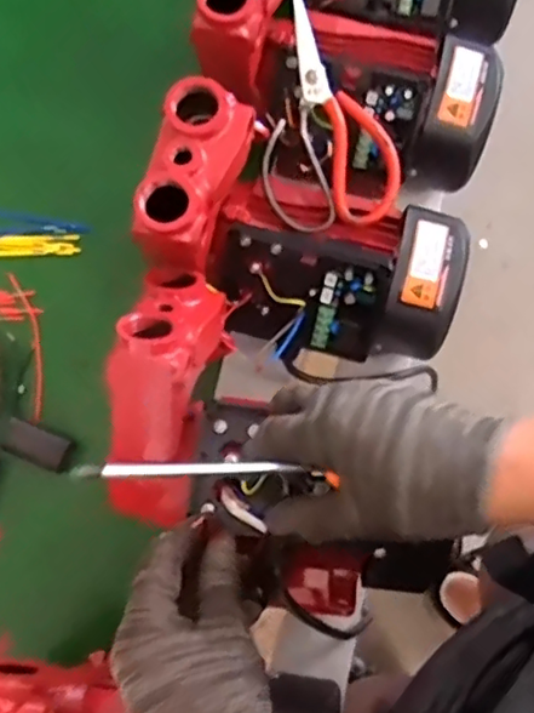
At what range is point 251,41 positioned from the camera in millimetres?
508

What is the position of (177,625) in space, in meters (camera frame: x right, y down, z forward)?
(-0.047, 0.142, 0.390)

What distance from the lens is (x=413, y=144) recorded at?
60.3 cm

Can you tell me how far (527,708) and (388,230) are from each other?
0.349 metres

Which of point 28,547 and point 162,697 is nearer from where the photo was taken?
point 162,697

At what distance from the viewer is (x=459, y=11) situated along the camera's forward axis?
63.4cm

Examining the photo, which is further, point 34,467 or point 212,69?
point 34,467

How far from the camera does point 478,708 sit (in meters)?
0.393

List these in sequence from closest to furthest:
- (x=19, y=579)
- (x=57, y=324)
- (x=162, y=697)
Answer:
(x=162, y=697) < (x=19, y=579) < (x=57, y=324)

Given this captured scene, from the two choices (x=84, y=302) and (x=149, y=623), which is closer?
(x=149, y=623)

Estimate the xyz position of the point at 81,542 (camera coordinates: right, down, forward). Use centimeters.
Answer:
(-15.8, 15.8, 62.6)

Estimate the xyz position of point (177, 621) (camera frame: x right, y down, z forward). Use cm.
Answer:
(-4.8, 14.1, 39.2)

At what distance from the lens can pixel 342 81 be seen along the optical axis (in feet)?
1.959

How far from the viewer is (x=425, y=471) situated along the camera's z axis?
36.8 centimetres

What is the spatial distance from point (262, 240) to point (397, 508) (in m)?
0.244

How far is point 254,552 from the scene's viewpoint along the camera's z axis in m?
0.464

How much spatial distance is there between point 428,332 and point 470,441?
0.684ft

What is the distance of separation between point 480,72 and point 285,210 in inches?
7.72

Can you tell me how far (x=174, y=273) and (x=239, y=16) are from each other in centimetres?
18.2

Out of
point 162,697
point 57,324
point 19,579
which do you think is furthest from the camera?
point 57,324

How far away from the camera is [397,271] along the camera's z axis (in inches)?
21.58

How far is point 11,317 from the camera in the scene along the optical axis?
0.653 metres

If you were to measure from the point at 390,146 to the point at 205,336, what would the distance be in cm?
20.3
